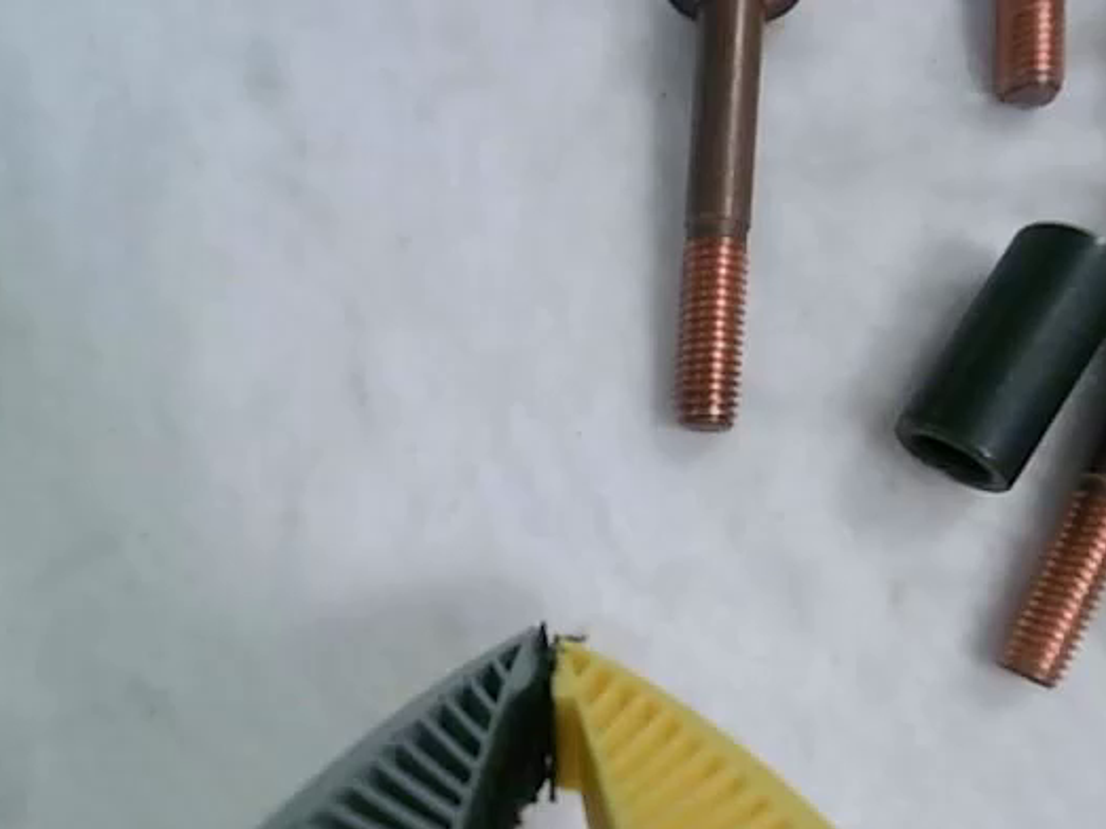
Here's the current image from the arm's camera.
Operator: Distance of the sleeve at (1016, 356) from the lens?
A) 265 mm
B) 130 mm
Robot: B
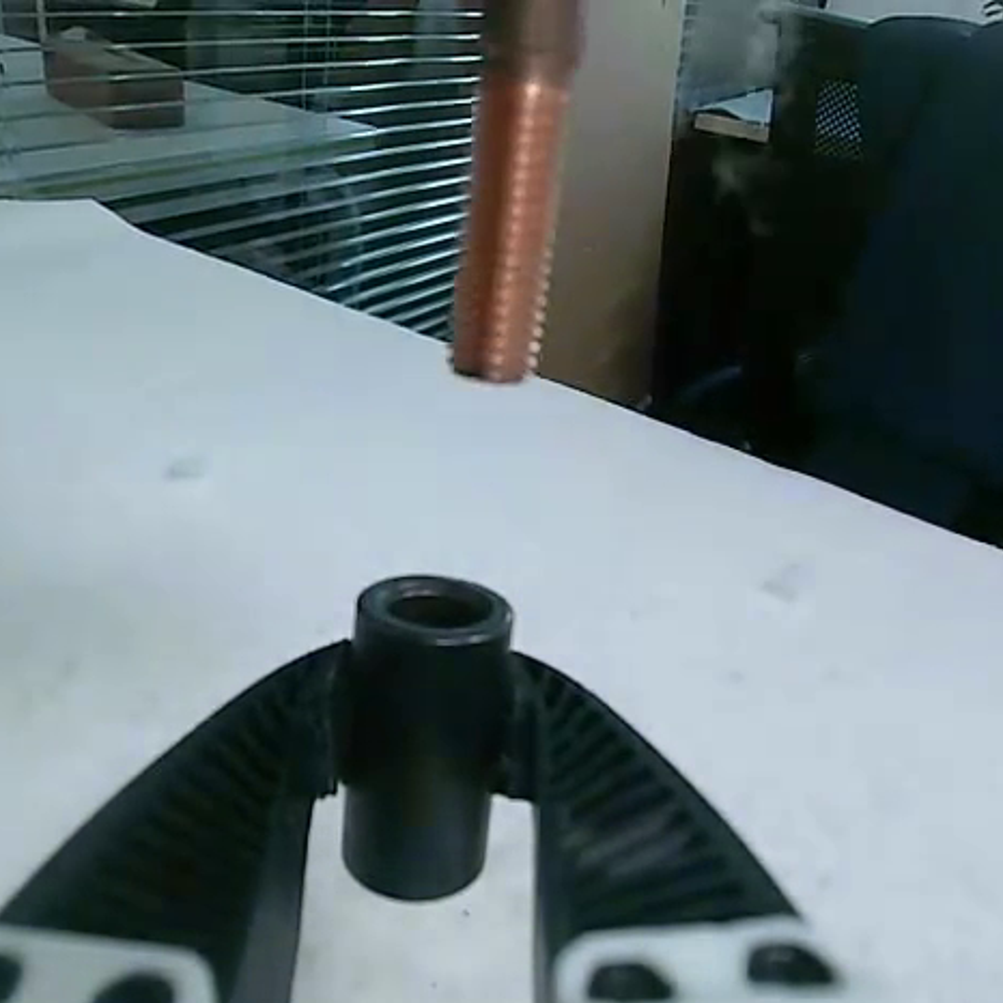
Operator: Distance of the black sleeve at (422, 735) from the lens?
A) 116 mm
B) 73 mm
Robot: A
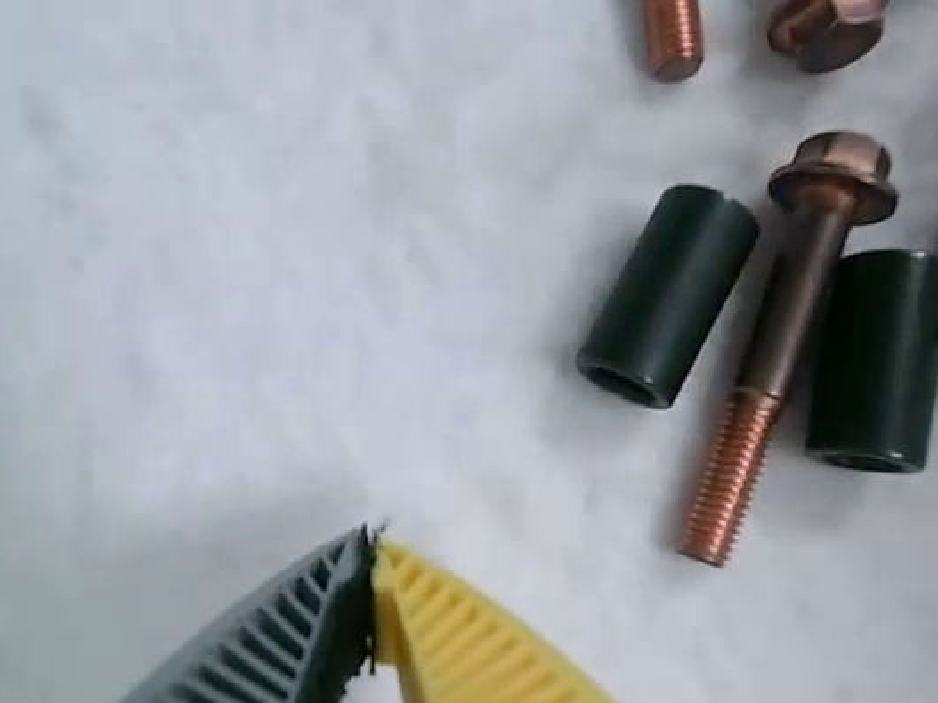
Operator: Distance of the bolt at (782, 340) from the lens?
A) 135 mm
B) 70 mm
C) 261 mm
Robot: A
